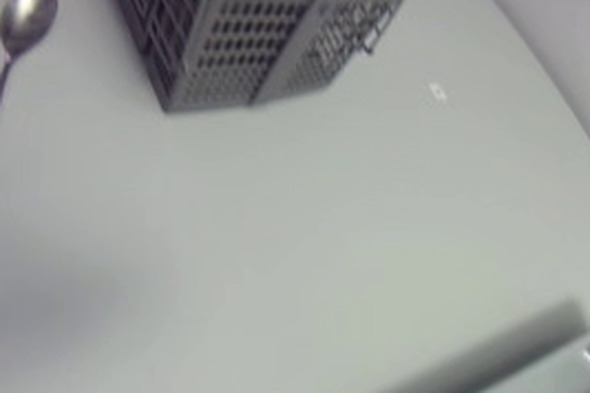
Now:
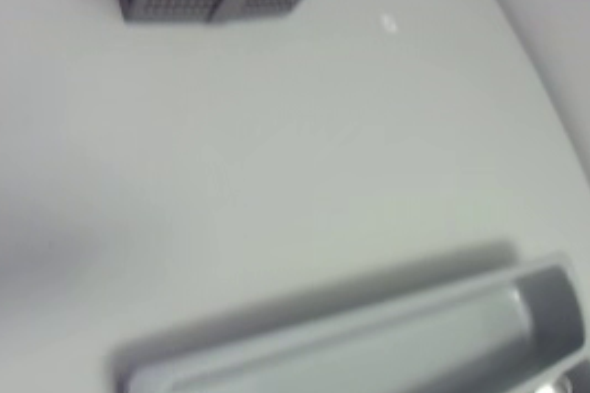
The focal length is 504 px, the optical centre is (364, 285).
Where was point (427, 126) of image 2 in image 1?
[488, 197]
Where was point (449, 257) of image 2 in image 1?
[524, 326]
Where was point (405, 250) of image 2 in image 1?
[485, 328]
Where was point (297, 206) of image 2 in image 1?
[383, 301]
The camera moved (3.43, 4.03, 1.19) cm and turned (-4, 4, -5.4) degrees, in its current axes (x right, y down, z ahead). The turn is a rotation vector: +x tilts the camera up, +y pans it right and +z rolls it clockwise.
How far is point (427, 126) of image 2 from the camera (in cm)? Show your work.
In image 1: (488, 197)
Lens distortion: too large to triangulate
Estimated depth ≈ 43.5 cm
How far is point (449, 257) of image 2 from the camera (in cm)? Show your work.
In image 1: (524, 326)
Lens distortion: too large to triangulate
Estimated depth ≈ 40.7 cm
